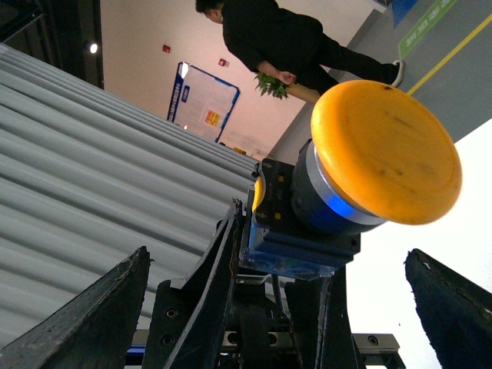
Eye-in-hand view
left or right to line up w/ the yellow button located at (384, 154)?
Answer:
Right
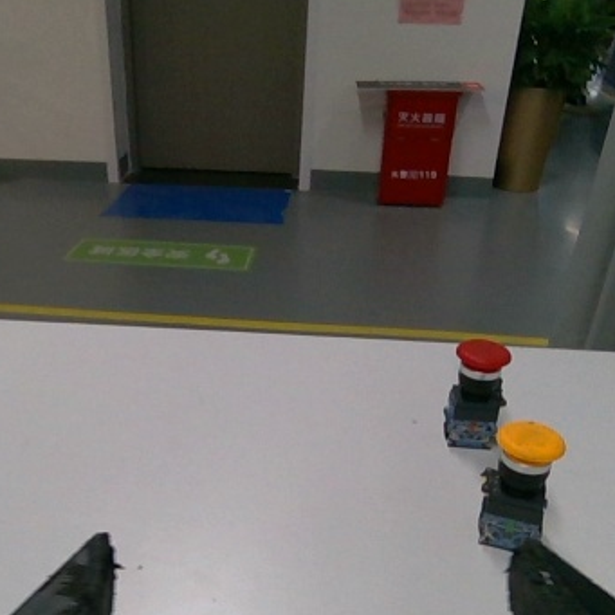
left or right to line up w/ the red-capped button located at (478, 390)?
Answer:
Right
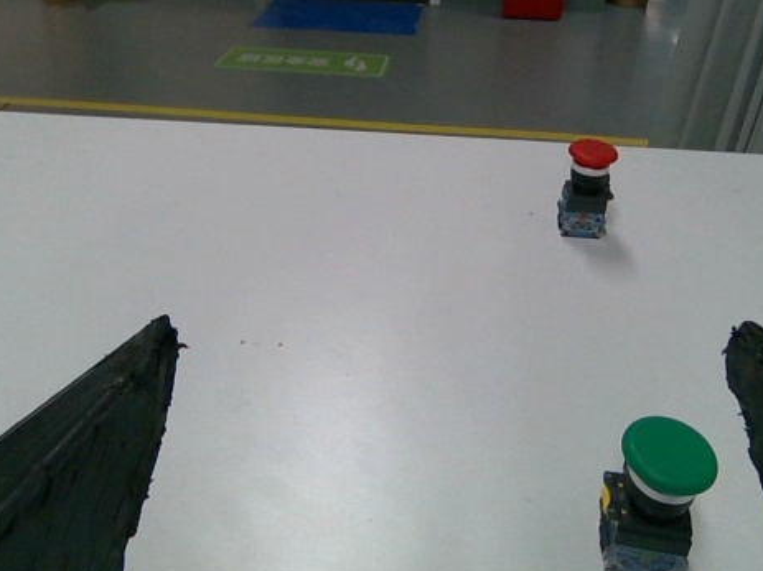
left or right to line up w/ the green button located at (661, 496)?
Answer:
Right
